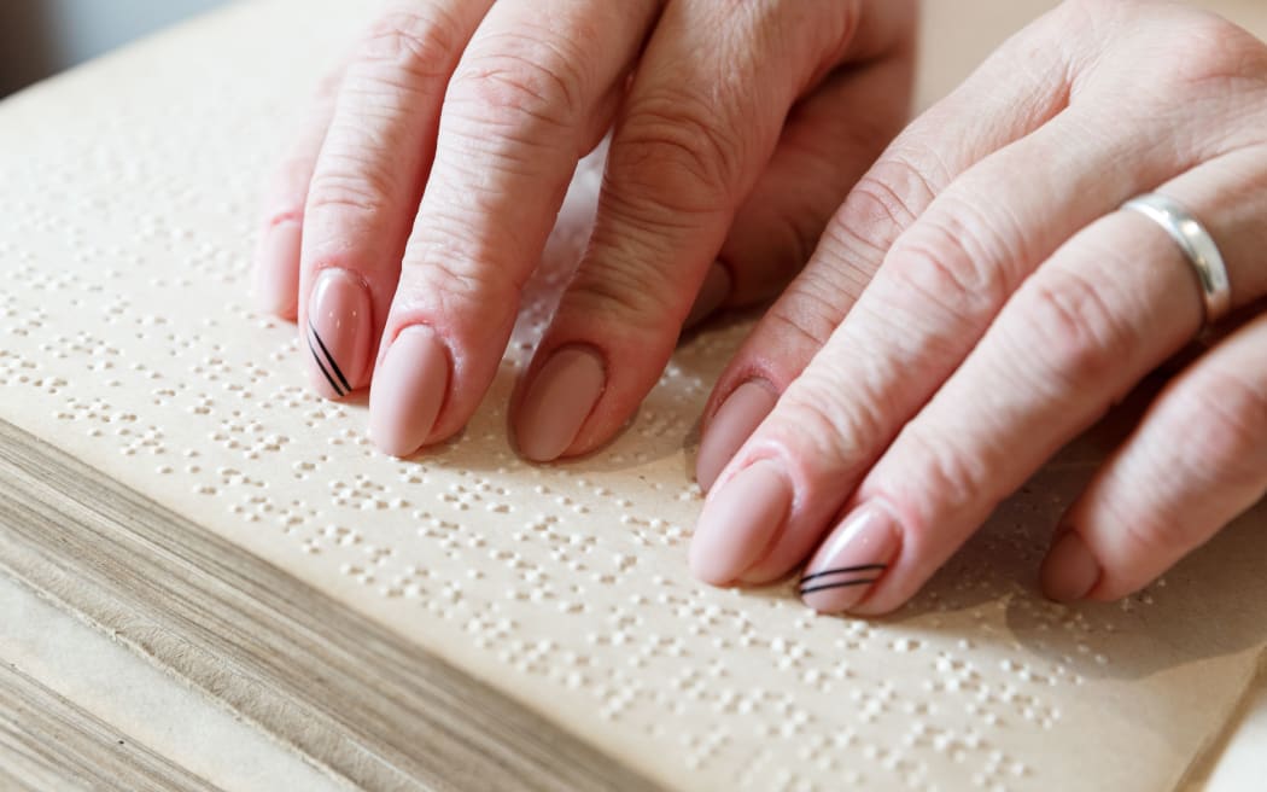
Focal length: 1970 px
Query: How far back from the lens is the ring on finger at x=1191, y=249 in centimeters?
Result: About 25.1cm
